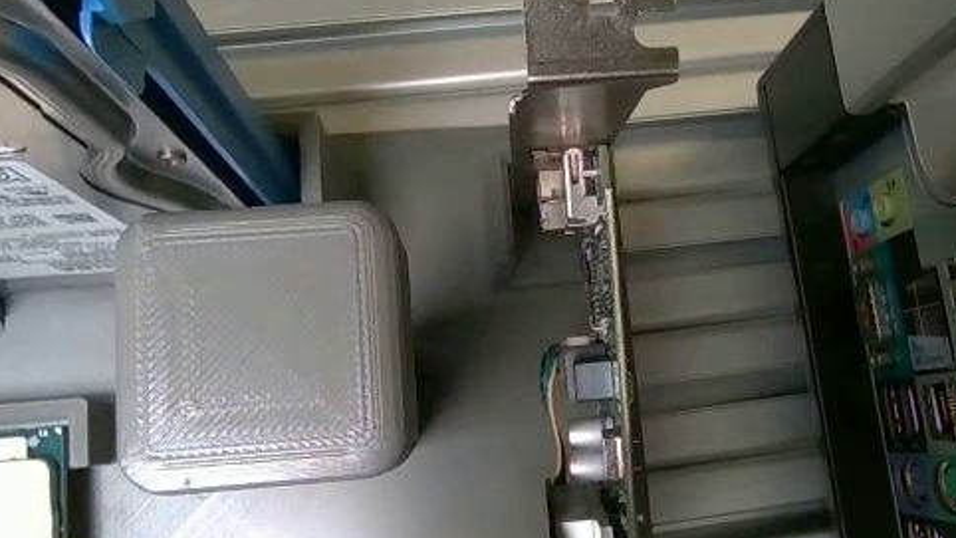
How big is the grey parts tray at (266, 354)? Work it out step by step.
Real size ≈ 2.9 cm
Opposite edges: (117, 356), (410, 338)
Size in the image = sqrt((410 - 117)^2 + (356 - 338)^2) = 294 px
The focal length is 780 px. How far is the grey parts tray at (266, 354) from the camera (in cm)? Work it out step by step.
Distance from the camera = focal length * real size / size in the image = 780 * 2.9 / 294 = 7.7 cm
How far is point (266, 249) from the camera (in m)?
0.080
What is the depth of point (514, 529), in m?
0.215
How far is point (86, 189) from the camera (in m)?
0.134
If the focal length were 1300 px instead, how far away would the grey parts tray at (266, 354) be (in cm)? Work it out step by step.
Distance from the camera = focal length * real size / size in the image = 1300 * 2.9 / 294 = 12.8 cm
